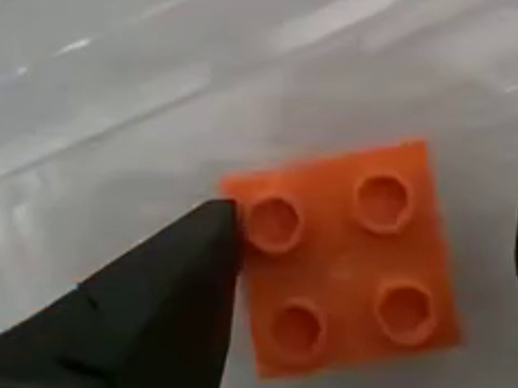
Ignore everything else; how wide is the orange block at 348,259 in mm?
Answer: 29 millimeters
